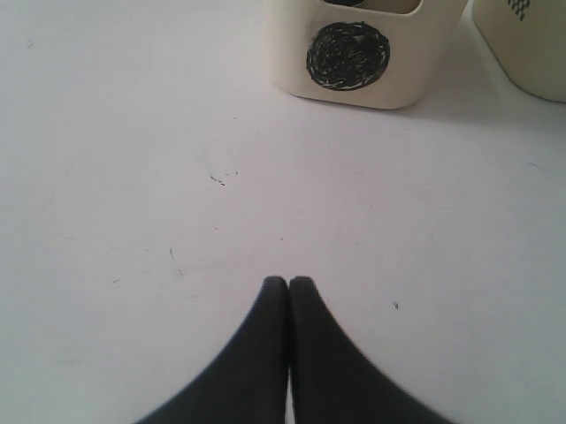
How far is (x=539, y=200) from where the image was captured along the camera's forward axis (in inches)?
10.62

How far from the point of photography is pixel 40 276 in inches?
8.65

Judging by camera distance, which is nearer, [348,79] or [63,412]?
[63,412]

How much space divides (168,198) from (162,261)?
43 millimetres

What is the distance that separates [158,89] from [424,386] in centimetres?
25.6

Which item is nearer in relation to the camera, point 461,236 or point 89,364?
point 89,364

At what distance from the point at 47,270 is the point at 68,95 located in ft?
0.470

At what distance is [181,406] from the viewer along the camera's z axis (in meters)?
0.062

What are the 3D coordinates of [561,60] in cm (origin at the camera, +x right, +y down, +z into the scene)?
(19.1, -9.0, 30.0)

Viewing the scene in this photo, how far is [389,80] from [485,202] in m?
0.098

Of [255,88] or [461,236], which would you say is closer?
[461,236]

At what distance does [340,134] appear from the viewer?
0.299 metres

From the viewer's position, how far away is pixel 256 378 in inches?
2.78

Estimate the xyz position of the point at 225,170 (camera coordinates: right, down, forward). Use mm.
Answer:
(-35, -14, 272)

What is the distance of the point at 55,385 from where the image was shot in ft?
0.615

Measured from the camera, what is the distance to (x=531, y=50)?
12.46 inches

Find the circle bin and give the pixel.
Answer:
(354, 53)

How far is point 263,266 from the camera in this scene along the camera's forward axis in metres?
0.229
